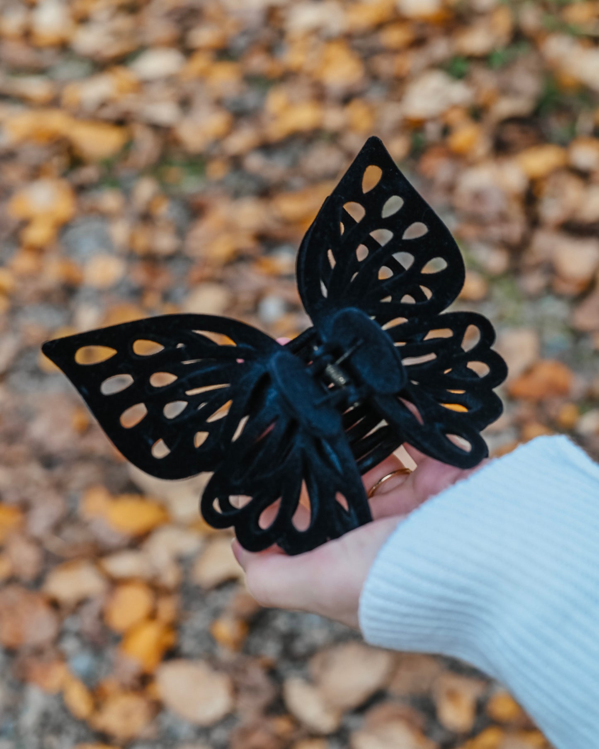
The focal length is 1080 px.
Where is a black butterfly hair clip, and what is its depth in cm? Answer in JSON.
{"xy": [312, 374], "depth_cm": 33.8}
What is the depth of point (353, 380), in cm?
34.0
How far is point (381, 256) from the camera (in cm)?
34.6
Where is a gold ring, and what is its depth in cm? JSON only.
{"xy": [386, 478], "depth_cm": 38.7}
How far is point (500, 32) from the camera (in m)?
0.514
